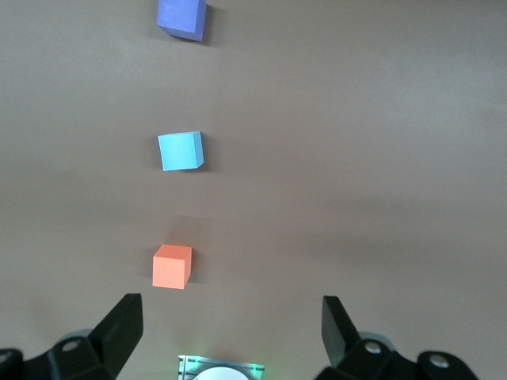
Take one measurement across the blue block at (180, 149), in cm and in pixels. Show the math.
Real size ≈ 6.1 cm
Edges: (179, 133), (183, 169)
Size in pixels = √((183 − 179)² + (169 − 133)²) = 36 px
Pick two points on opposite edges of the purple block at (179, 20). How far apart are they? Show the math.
Real size ≈ 7.8 cm
Edges: (157, 20), (205, 20)
Size in pixels = 205 − 157 = 48 px
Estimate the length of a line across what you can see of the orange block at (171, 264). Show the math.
Real size ≈ 8.2 cm
Edges: (170, 288), (173, 246)
Size in pixels = √((173 − 170)² + (288 − 246)²) = 42 px
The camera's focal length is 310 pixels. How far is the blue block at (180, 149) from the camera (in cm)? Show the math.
Distance = focal length × real size ÷ size in pixels = 310 × 6.1 ÷ 36 = 52.5 cm
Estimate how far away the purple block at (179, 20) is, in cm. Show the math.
Distance = focal length × real size ÷ size in pixels = 310 × 7.8 ÷ 48 = 50.4 cm
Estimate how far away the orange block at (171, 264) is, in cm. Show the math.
Distance = focal length × real size ÷ size in pixels = 310 × 8.2 ÷ 42 = 60.5 cm
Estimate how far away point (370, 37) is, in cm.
52.7
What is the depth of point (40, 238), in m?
0.628
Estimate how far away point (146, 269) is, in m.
0.644
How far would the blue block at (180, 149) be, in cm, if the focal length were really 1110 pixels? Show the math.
Distance = focal length × real size ÷ size in pixels = 1110 × 6.1 ÷ 36 = 188.1 cm
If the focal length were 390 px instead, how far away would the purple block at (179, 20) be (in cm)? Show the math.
Distance = focal length × real size ÷ size in pixels = 390 × 7.8 ÷ 48 = 63.4 cm
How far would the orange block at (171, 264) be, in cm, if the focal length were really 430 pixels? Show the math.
Distance = focal length × real size ÷ size in pixels = 430 × 8.2 ÷ 42 = 84.0 cm
